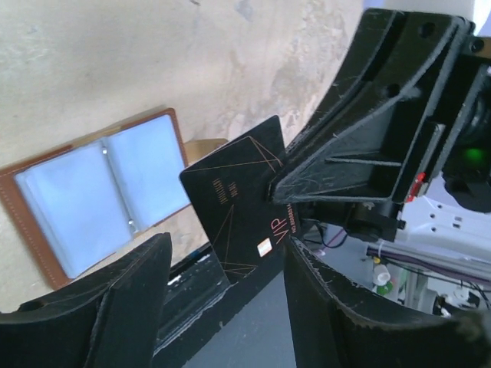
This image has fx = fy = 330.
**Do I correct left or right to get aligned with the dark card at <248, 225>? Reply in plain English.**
Horizontally, the dark card at <248, 225> is offset from the gripper to the right.

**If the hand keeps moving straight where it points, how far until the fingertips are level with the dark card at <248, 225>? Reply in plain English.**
The fingertips would draw level with the dark card at <248, 225> after a forward move of 0.016 meters.

